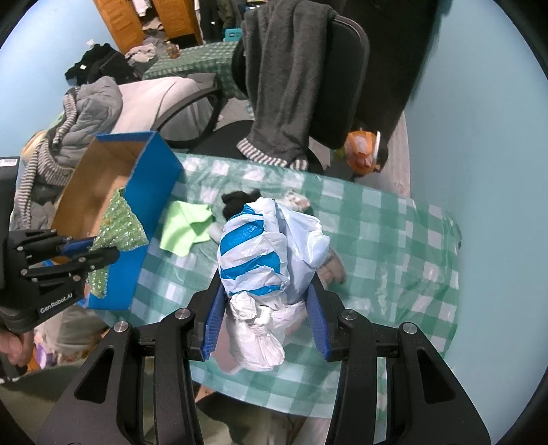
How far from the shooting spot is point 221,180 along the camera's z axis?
37.8 centimetres

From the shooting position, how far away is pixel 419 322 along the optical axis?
243 mm

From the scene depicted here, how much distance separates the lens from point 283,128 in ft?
1.98

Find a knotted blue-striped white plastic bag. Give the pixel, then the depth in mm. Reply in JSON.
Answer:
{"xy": [264, 253], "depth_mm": 89}

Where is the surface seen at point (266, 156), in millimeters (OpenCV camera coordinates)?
(6, -199, 636)

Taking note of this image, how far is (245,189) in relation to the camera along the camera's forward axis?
0.36m

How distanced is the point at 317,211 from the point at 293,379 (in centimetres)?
26.7

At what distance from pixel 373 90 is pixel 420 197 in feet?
1.87

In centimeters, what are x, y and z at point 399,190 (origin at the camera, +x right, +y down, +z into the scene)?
(48.0, -11.1, 64.0)

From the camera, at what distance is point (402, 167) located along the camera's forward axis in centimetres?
73.1

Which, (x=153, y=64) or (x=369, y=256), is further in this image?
(x=153, y=64)

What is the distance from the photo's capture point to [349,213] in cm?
32.6

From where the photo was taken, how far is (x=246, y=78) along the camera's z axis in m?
0.56

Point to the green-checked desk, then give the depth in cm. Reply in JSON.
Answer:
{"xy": [387, 239], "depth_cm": 30.2}

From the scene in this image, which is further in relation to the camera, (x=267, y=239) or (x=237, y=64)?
(x=237, y=64)

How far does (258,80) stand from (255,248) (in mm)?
639

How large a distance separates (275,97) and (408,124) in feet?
2.07

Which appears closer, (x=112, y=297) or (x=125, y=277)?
(x=112, y=297)

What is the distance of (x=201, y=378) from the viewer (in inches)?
10.09
